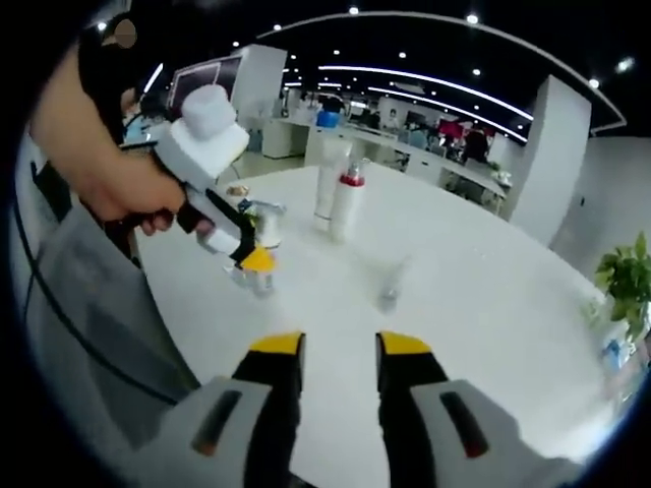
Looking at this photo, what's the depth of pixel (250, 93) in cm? 336.8 centimetres, roughly.
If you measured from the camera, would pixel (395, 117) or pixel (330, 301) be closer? It looks like pixel (330, 301) is nearer.
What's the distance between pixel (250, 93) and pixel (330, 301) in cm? About 471.3 centimetres.
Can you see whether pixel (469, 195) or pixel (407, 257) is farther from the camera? The farther one is pixel (469, 195).
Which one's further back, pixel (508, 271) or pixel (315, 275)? Pixel (508, 271) is deeper.
